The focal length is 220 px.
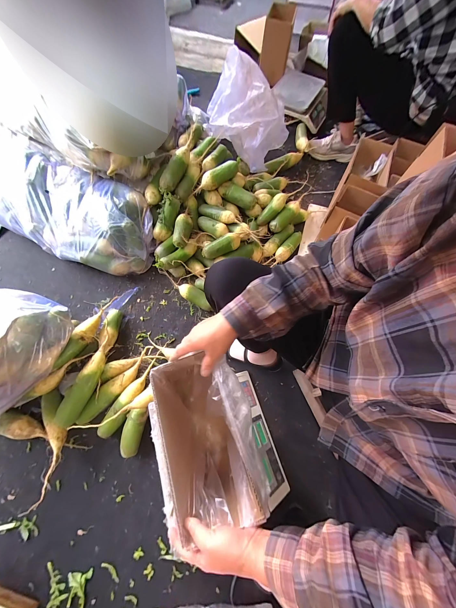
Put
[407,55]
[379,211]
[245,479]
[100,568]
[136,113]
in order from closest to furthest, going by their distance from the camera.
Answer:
[379,211] → [245,479] → [100,568] → [136,113] → [407,55]

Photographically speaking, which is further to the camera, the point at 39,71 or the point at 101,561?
the point at 39,71

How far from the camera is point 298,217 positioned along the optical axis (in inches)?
36.24

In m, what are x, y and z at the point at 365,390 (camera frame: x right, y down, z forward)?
(0.176, 0.110, 0.271)

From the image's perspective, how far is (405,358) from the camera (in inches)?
8.67

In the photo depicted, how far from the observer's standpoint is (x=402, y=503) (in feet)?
1.04

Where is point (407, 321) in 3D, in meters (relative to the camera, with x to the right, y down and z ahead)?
(0.182, 0.018, 0.213)

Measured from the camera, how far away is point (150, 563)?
0.56 m

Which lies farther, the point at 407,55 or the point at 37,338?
the point at 407,55

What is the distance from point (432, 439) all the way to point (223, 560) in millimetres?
318

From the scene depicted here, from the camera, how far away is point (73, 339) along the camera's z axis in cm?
67.7

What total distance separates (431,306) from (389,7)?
1281 millimetres

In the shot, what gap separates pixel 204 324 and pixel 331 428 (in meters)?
0.32

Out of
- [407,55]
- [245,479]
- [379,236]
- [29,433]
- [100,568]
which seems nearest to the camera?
[379,236]

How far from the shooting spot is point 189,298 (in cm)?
79.5

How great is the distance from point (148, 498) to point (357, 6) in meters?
2.13

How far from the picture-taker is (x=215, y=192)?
0.85m

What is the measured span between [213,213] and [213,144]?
271mm

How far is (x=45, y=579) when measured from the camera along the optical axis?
0.56 m

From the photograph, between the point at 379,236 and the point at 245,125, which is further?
the point at 245,125

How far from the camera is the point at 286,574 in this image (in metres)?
0.26

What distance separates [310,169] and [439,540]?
1.37 meters

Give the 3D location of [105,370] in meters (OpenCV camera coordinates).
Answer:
(-0.378, 0.209, 0.697)
